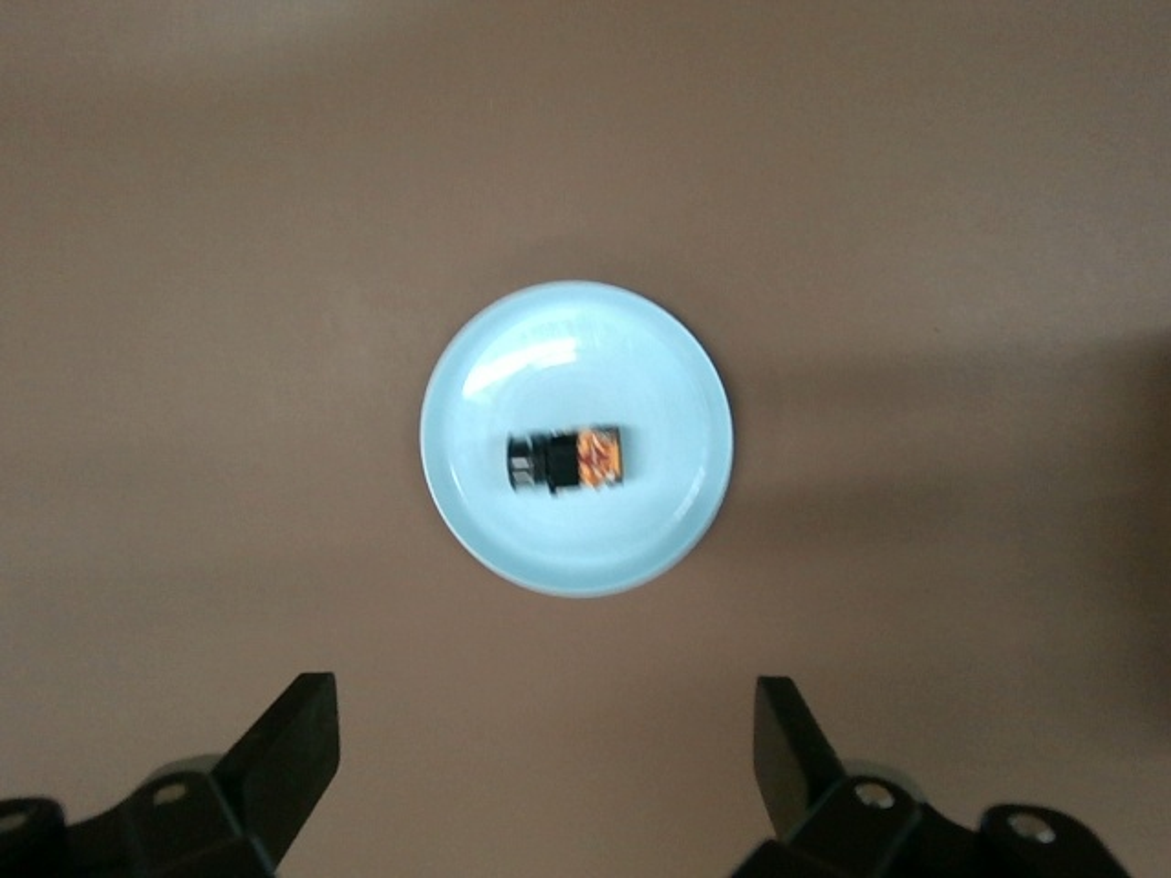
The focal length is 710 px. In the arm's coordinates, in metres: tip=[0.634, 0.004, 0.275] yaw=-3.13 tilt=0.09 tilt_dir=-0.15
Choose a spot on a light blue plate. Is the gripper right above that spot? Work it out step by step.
Light blue plate: pixel (568, 355)
Going straight down, the gripper lands at: (614, 514)
Gap right in the image: about -0.026 m
Gap up in the image: about 0.097 m
Image right, in the arm's axes = (cos(yaw), sin(yaw)) = (cos(-3.13), sin(-3.13)) = (-1.000, -0.012)
Image up, in the arm's axes = (-sin(yaw), cos(yaw)) = (0.012, -1.000)
Move = gap right * image right + gap up * image up = -0.026 * (-1.000, -0.012) + 0.097 * (0.012, -1.000) = (0.027, -0.097) m
Goal = tip + move = (0.634, 0.004) + (0.027, -0.097) = (0.661, -0.093) m
Length of the move = sqrt(0.027^2 + (-0.097)^2) = 0.101 m
Lined up (within 0.02 m)? 0.101 >= 0.02, so no
